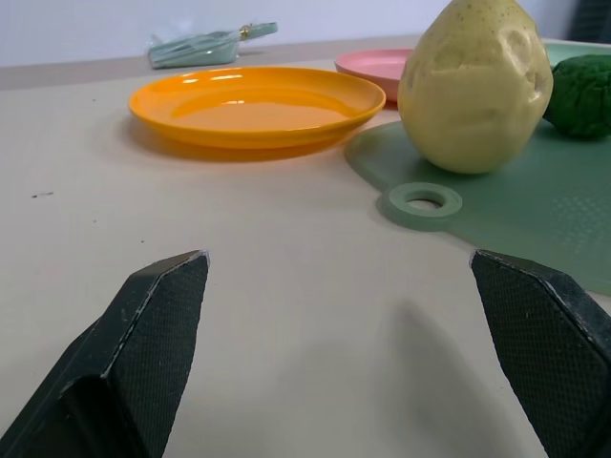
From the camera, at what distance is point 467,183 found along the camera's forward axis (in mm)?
200

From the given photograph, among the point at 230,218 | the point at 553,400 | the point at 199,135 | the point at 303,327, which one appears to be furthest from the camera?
the point at 199,135

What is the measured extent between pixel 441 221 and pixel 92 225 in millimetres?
159

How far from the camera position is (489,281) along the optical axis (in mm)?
93

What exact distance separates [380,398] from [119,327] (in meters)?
0.07

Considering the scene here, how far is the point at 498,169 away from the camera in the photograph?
0.702 ft

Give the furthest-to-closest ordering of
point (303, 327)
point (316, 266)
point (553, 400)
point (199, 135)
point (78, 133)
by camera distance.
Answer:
point (78, 133) > point (199, 135) > point (316, 266) > point (303, 327) > point (553, 400)

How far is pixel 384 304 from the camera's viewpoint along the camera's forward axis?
5.05 inches

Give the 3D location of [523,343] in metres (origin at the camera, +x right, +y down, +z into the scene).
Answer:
(0.045, 0.024, 0.078)

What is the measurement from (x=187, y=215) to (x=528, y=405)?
0.15m

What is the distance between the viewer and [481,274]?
97 mm

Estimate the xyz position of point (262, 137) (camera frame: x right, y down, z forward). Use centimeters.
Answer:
(-2.6, -5.5, 22.7)

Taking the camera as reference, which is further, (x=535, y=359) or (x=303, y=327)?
(x=303, y=327)

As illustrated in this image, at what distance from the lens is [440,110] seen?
0.18m

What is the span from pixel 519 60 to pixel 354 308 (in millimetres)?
134

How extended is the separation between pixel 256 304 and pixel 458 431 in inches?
2.73

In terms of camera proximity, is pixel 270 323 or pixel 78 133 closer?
pixel 270 323

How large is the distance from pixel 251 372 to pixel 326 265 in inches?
2.14

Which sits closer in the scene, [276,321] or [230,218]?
[276,321]

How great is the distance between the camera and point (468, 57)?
0.548 ft

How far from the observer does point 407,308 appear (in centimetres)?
12.7

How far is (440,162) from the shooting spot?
19.7 cm

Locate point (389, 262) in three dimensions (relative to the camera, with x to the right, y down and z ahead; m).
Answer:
(0.033, 0.013, 0.148)
